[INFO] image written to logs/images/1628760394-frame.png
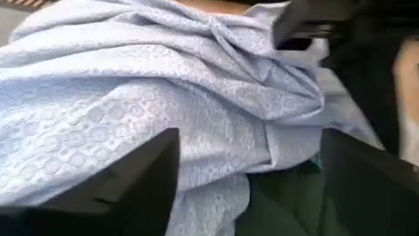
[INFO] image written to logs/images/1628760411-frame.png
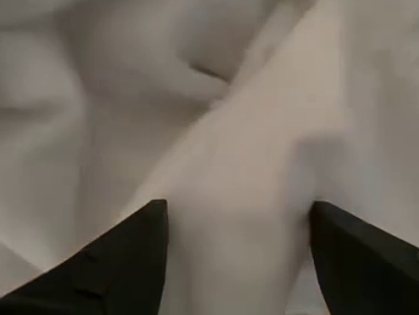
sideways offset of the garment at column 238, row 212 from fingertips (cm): 0.2 to the left
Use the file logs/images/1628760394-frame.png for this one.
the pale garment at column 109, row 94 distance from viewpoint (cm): 17.4
